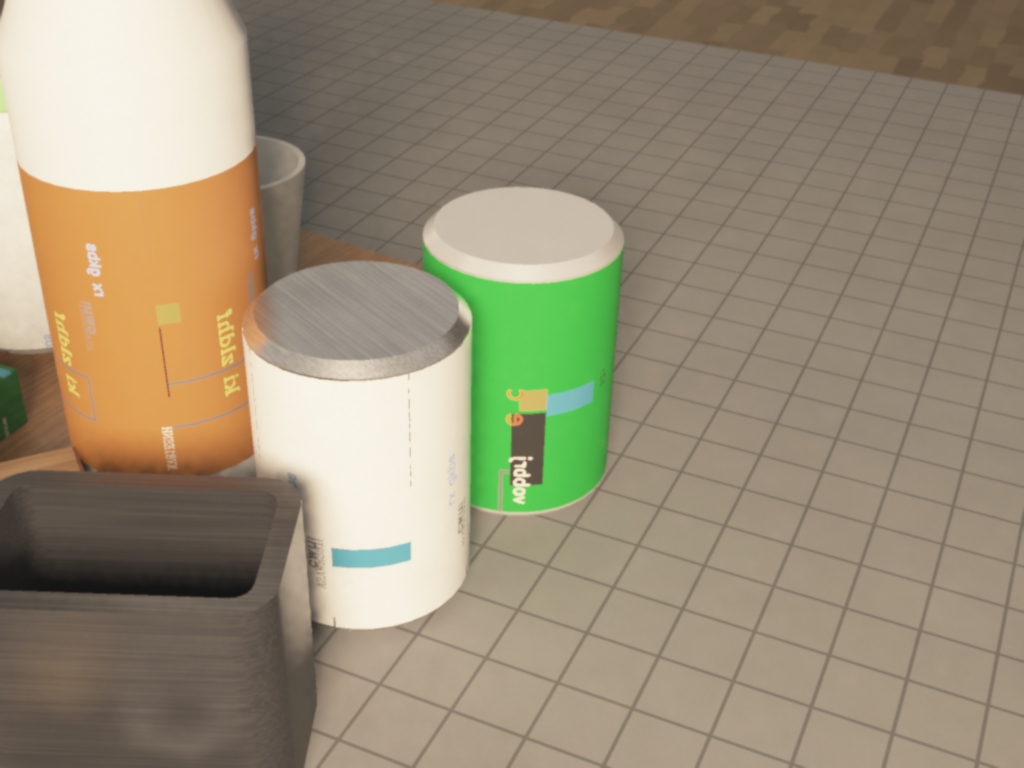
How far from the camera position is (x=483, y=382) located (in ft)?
1.53

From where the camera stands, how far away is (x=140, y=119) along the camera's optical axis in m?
0.38

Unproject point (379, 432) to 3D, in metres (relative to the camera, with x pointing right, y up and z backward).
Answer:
(-0.041, -0.015, -0.398)

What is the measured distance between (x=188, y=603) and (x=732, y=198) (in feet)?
1.66

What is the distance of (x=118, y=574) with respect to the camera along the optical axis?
0.40m

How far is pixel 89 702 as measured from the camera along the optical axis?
13.80 inches

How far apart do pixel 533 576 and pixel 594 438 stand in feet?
0.20

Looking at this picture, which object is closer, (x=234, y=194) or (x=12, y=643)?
(x=12, y=643)

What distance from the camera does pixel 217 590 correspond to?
39.9cm

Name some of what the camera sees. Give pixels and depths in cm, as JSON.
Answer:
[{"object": "can", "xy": [367, 433], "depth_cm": 39.7}]

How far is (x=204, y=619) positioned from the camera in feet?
1.09

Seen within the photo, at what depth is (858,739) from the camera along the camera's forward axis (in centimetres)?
41.0

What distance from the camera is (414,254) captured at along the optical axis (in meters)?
0.69

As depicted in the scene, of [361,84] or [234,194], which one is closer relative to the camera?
[234,194]

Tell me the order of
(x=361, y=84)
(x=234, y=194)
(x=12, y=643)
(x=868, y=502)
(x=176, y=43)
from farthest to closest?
(x=361, y=84)
(x=868, y=502)
(x=234, y=194)
(x=176, y=43)
(x=12, y=643)

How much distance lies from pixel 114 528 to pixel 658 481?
0.23m

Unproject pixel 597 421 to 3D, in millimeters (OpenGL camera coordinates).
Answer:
(33, -14, -492)

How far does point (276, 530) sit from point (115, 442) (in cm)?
10.7
